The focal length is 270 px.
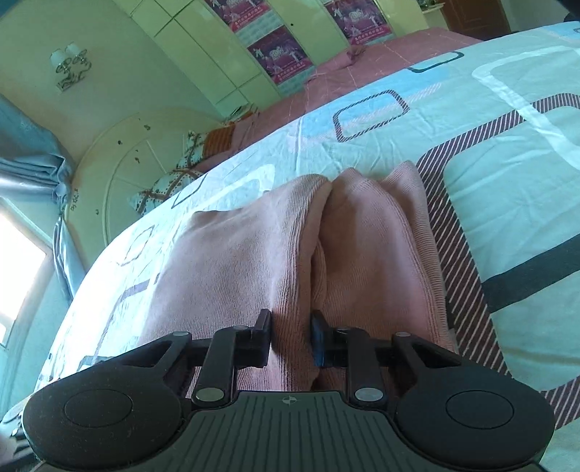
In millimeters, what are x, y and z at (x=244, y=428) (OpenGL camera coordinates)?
(-9, -37, -47)

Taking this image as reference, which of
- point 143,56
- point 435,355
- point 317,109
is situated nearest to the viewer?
point 435,355

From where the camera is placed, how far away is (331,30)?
1.611 metres

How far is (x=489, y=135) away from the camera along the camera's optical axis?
0.182 metres

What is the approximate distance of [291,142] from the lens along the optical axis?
397 millimetres

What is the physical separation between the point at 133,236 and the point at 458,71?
0.806 m

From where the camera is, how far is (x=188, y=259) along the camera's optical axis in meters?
0.229

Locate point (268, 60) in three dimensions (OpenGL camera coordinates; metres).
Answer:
(-0.177, 1.612, -1.877)

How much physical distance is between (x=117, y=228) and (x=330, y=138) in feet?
4.070

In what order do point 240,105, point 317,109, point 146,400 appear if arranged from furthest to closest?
point 240,105 > point 317,109 > point 146,400

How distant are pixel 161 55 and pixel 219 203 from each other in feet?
7.678

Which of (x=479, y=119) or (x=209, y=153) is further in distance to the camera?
(x=209, y=153)

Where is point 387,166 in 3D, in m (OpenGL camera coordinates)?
(0.095, 0.083, -0.244)

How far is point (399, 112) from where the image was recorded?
0.286 metres

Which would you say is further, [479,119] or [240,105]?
[240,105]

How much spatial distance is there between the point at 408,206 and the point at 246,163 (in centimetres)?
33.9

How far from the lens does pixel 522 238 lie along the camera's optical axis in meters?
0.128

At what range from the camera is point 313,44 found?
1727 millimetres

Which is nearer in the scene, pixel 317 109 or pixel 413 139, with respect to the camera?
pixel 413 139

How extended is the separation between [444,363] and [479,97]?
0.302 metres

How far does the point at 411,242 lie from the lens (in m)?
0.148

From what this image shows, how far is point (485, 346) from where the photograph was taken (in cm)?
11.3

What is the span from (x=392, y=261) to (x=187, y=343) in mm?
109
